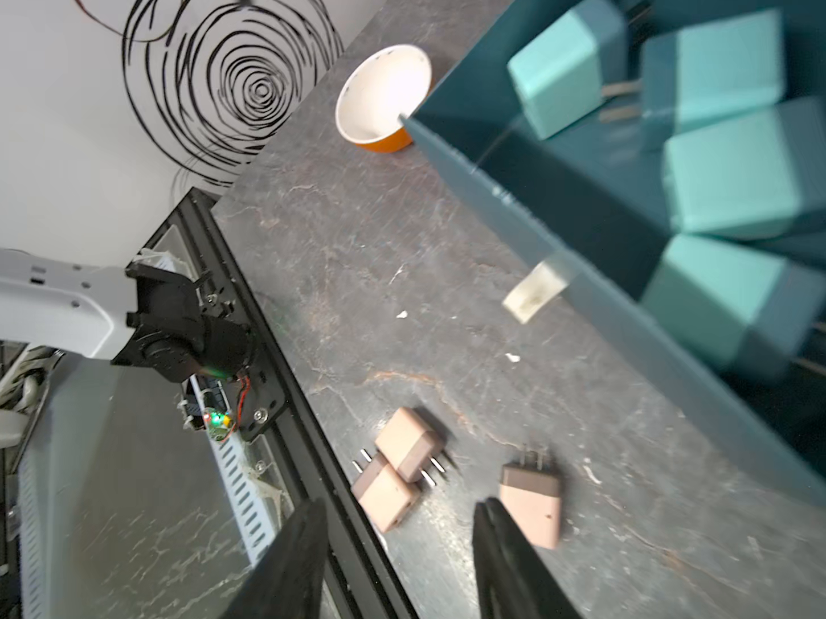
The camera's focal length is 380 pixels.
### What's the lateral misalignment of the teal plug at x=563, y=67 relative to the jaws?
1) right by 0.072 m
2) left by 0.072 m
1

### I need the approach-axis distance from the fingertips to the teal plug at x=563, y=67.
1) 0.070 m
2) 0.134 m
2

